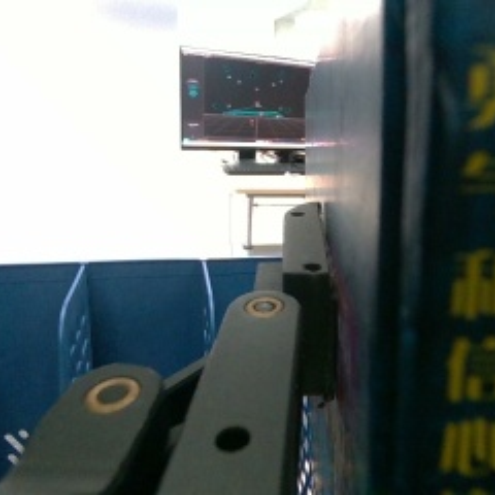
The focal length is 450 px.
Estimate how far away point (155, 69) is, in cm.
150.4
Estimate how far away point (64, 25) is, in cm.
131.9
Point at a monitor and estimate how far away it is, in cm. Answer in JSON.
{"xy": [242, 89], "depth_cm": 169.9}
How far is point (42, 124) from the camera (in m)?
1.351
